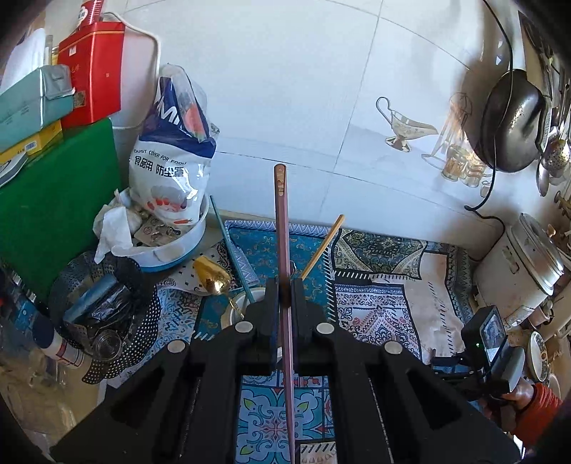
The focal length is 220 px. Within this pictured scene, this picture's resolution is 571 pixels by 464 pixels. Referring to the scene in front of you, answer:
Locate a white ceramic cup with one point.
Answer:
(246, 303)

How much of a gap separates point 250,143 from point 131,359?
0.381 m

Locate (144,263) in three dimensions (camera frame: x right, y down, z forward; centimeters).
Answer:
(-21.2, 5.1, 27.8)

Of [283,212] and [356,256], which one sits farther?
[356,256]

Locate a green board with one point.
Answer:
(54, 211)

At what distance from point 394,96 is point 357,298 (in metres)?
0.372

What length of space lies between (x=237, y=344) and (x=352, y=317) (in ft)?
1.136

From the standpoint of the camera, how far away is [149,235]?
1.038 ft

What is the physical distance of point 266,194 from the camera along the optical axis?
41.7 centimetres

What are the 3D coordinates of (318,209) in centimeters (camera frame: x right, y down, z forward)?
(6.4, -4.0, 43.5)

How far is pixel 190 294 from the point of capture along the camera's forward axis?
33.8 cm

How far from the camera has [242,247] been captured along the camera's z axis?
0.440m

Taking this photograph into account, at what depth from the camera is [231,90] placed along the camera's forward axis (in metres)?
0.289

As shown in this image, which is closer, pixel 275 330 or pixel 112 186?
pixel 275 330

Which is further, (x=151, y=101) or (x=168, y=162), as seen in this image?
(x=151, y=101)

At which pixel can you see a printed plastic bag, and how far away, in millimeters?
(175, 154), 253 millimeters

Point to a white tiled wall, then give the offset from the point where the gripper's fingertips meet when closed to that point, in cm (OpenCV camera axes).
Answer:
(286, 89), offset (0.0, -25.0, 15.8)

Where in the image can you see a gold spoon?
(211, 278)

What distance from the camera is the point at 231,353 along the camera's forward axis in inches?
2.56

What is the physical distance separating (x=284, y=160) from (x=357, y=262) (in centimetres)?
27.3

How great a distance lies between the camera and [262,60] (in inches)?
10.12

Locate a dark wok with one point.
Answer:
[514,121]

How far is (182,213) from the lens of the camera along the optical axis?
11.87 inches
